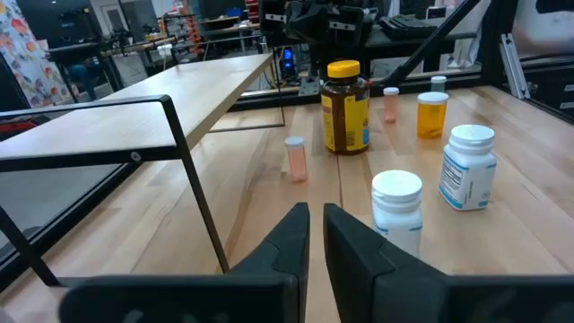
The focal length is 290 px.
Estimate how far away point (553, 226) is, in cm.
29.1
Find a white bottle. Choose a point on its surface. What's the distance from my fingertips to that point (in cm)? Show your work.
Where the fingertips would meet: at (316, 215), depth ~ 11.0 cm
White bottle: at (469, 160), depth ~ 30.0 cm
Forward = object depth - fingertip depth = 30.0 - 11.0 = 19.0 cm
Right of the fingertips ~ 17.7 cm
Down from the fingertips ~ -2.3 cm
Total distance = sqrt(forward**2 + right**2 + down**2) = sqrt(19.0**2 + 17.7**2 + (-2.3)**2) = 26.1 cm
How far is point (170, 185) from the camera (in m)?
0.46
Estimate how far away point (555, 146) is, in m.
0.41
